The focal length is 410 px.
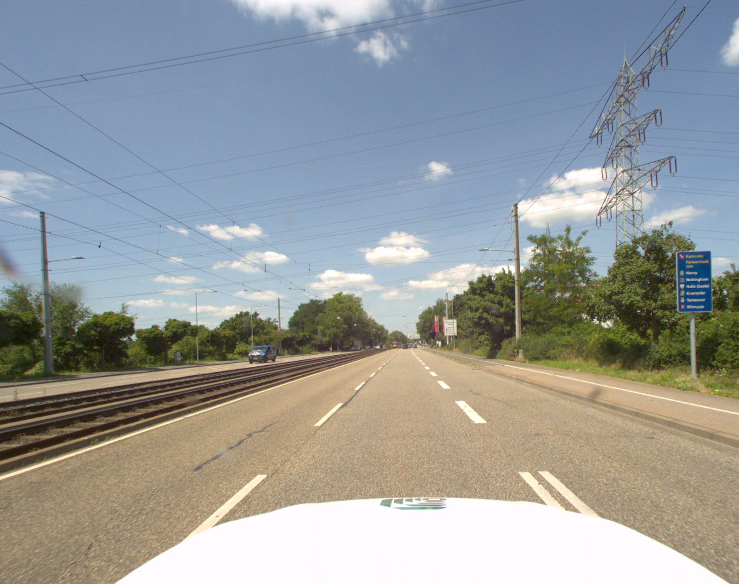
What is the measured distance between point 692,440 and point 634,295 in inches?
404

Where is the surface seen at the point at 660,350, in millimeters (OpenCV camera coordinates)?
(10815, 2106, 13932)

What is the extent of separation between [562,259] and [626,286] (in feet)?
42.9

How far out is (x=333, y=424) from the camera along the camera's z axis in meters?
7.82

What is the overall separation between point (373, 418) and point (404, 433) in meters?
1.71

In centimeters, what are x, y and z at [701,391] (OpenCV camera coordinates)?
(875, 252, 964)

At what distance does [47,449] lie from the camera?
6.14m

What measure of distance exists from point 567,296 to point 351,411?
2136 cm

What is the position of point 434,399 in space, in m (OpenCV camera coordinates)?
(1.84, 2.90, 10.76)

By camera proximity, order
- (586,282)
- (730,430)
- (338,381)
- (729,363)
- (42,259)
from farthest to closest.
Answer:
1. (42,259)
2. (586,282)
3. (338,381)
4. (729,363)
5. (730,430)

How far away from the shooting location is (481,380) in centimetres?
1621

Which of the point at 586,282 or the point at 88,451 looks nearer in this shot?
the point at 88,451

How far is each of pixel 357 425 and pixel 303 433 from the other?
1.08m

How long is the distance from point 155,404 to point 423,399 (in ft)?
26.8

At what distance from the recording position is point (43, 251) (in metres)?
31.7

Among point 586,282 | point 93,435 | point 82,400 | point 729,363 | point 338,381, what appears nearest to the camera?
point 93,435

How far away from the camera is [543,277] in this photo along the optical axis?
2684 centimetres

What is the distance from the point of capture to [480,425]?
23.3ft

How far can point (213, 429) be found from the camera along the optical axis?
25.3 feet

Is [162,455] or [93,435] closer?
[162,455]

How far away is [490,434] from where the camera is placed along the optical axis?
6389mm

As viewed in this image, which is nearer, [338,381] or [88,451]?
[88,451]

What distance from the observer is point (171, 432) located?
24.9 feet
